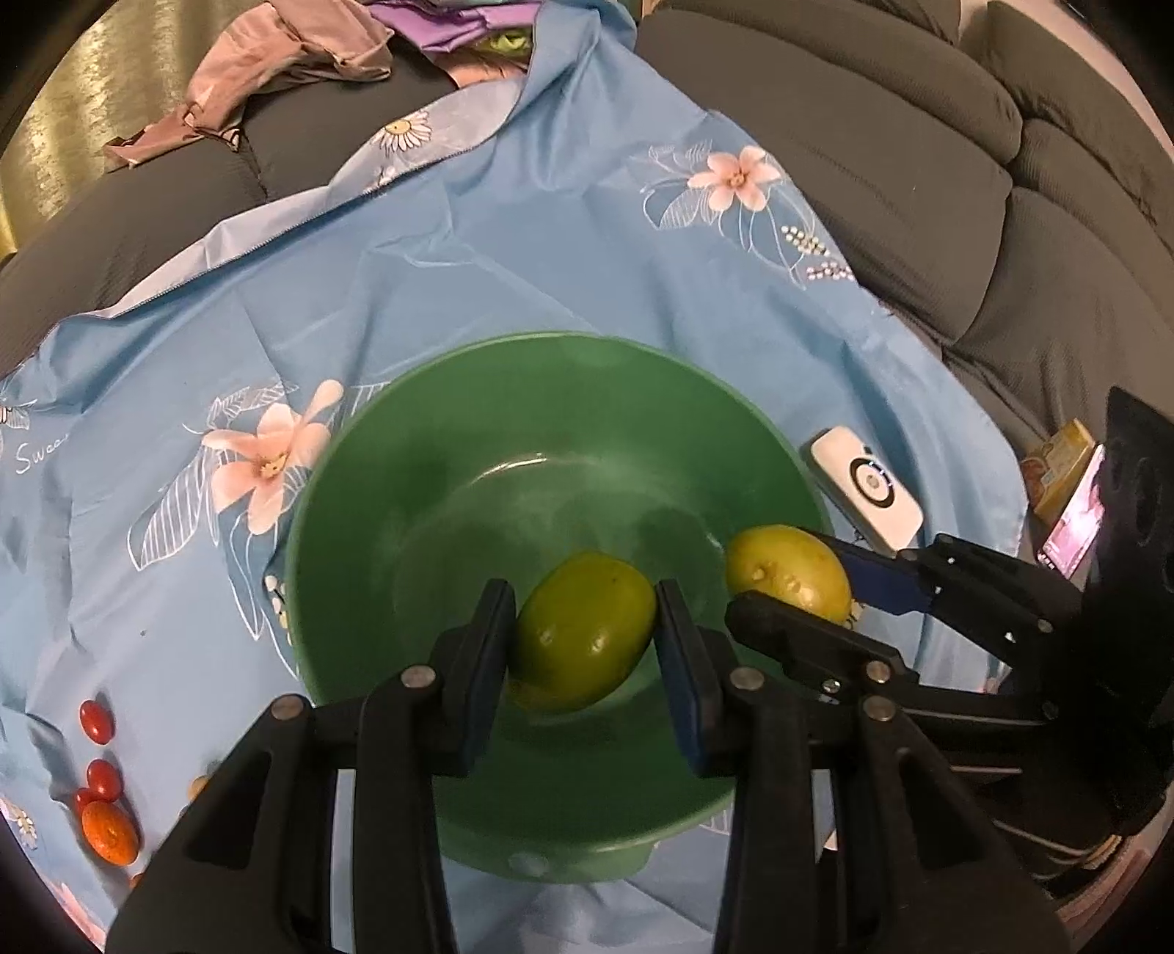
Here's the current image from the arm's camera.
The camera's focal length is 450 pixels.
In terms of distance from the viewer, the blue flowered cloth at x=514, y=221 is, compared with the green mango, farther.
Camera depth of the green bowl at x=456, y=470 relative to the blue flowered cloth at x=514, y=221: closer.
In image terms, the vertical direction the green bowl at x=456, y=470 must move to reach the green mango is down.
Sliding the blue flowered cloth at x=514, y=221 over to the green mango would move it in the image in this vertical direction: down.
